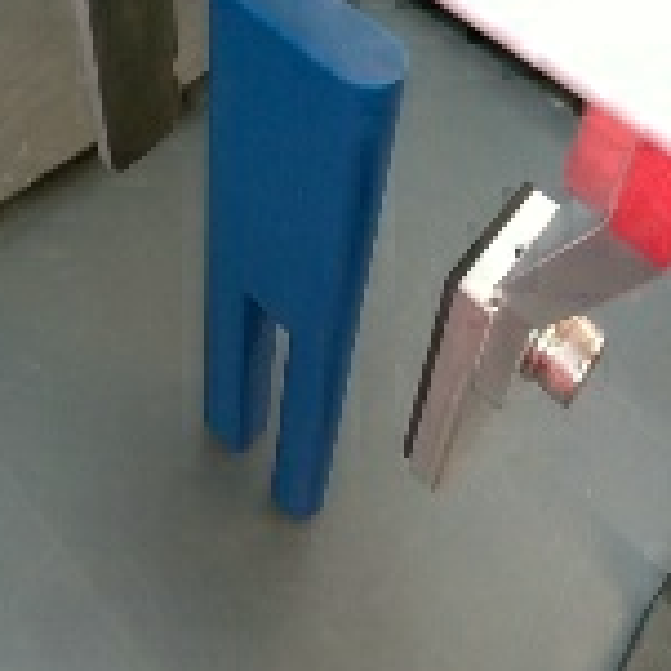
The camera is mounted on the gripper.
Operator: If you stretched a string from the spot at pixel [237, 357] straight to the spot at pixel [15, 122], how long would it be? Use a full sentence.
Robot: The distance of the spot at pixel [237, 357] from the spot at pixel [15, 122] is about 11.5 cm.
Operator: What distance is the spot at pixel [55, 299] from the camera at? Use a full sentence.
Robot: The spot at pixel [55, 299] is at a depth of 21.3 cm.
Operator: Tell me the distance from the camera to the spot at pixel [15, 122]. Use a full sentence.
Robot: Along the camera's viewing axis, the spot at pixel [15, 122] is 22.6 cm out.
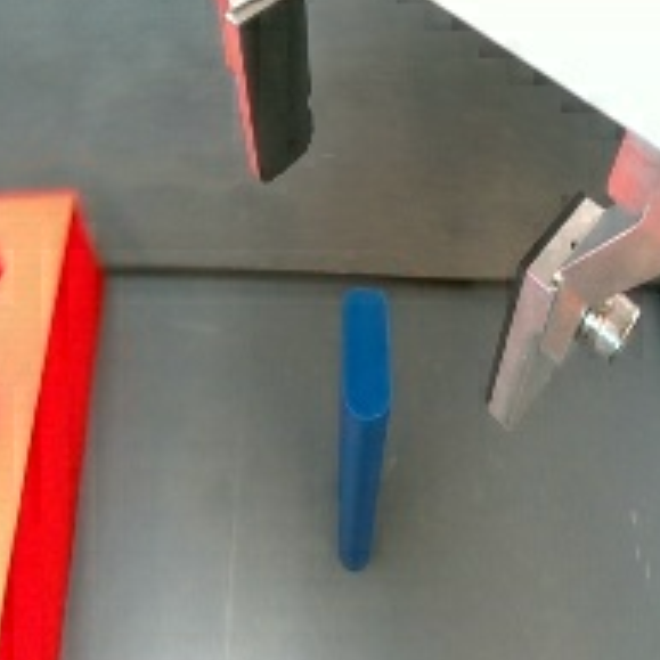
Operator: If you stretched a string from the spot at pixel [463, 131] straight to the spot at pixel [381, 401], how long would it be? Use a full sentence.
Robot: The distance of the spot at pixel [463, 131] from the spot at pixel [381, 401] is about 18.1 cm.
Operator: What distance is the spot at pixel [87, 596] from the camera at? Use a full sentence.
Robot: The spot at pixel [87, 596] is at a depth of 23.3 cm.
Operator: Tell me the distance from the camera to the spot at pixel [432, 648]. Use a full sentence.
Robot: Along the camera's viewing axis, the spot at pixel [432, 648] is 22.3 cm out.
